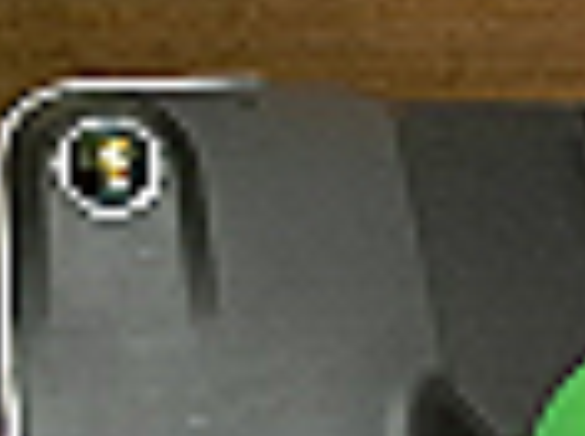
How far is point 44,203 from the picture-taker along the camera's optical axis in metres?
0.479

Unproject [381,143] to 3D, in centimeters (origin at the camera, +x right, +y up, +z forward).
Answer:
(5.5, 4.6, 54.7)

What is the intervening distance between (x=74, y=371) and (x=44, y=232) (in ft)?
0.238

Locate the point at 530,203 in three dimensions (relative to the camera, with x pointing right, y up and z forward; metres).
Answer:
(0.168, 0.011, 0.616)

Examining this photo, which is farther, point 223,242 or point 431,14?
point 431,14

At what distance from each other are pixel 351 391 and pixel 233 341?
6.8 cm

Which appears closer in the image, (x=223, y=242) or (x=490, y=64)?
(x=223, y=242)

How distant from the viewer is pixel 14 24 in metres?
0.736

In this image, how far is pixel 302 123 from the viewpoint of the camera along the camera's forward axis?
21.15 inches

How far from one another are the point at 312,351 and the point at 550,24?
51.0 centimetres

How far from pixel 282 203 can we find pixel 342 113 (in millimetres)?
75

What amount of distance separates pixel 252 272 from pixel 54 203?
107 millimetres

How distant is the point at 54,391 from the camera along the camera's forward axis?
453 mm

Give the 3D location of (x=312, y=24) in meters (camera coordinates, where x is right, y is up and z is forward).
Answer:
(0.019, 0.171, 0.799)

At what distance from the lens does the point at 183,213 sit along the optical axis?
0.497 m

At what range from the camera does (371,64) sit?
2.462 feet

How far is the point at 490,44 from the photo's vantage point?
0.809m

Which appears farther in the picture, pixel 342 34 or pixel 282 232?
pixel 342 34

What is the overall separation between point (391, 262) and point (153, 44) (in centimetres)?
33.5

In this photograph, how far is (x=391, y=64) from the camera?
74.6 cm

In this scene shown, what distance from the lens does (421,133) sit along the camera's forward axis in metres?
0.628
